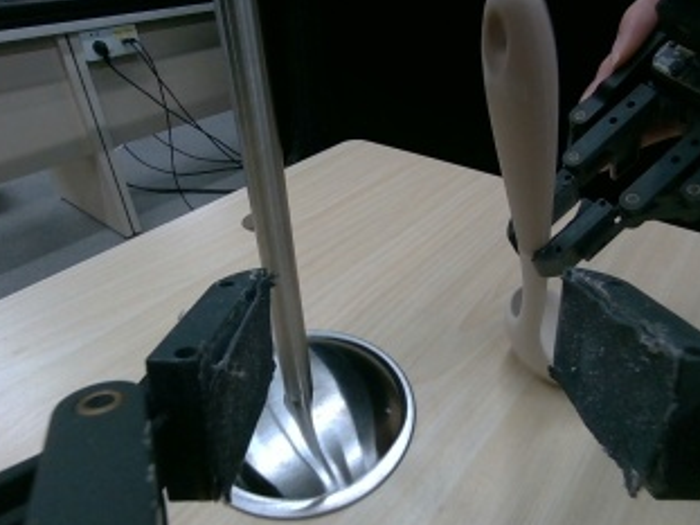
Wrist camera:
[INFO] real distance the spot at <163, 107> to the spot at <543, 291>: 159.4cm.
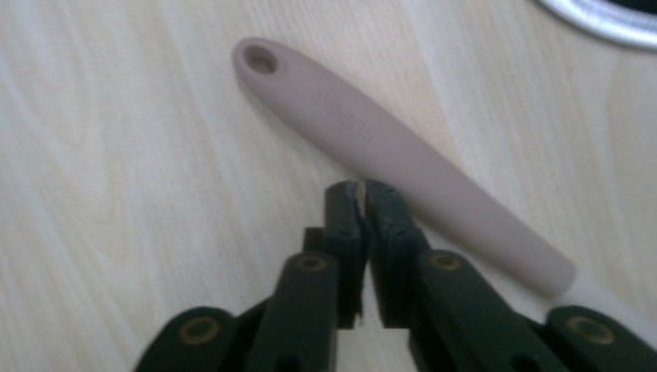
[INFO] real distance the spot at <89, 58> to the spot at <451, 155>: 14.1cm.
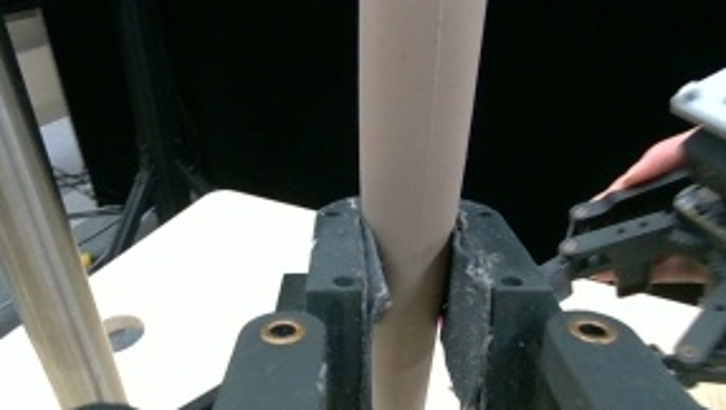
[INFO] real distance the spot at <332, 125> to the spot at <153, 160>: 48.2cm.
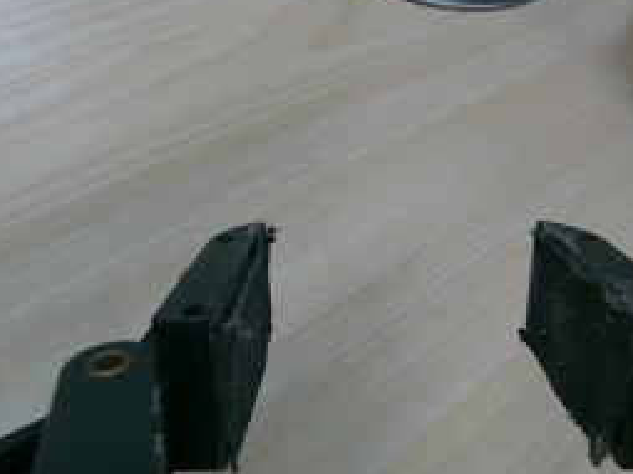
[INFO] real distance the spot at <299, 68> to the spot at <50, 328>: 12.2cm.
